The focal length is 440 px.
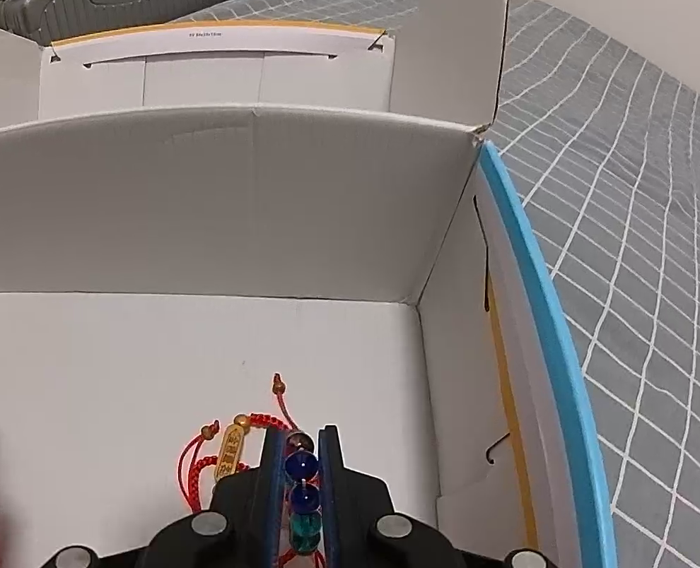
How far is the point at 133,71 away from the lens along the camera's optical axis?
1.092ft

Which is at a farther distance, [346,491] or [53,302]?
[53,302]

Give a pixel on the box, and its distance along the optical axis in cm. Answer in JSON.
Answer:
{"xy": [181, 227], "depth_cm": 19.6}

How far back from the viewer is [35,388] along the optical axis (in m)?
0.19

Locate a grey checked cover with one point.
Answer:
[683,298]

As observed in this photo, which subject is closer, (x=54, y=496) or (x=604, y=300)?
(x=54, y=496)

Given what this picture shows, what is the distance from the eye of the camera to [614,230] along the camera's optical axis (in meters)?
0.36

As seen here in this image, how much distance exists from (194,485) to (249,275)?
11.1cm

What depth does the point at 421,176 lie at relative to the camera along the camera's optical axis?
0.18 metres

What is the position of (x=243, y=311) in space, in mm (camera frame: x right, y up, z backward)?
(-59, -15, -236)

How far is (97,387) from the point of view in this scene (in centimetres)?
19.6

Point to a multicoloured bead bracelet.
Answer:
(302, 496)

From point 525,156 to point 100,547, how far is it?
1.578 feet

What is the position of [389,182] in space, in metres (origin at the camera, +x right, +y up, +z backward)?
(0.017, 0.043, -0.182)

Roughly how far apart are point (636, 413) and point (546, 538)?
0.19 m

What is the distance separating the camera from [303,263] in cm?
22.1

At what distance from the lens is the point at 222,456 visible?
0.598 ft

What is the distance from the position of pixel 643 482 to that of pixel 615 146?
1.567 feet

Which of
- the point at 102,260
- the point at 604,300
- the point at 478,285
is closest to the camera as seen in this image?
the point at 478,285

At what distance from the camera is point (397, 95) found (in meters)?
0.35
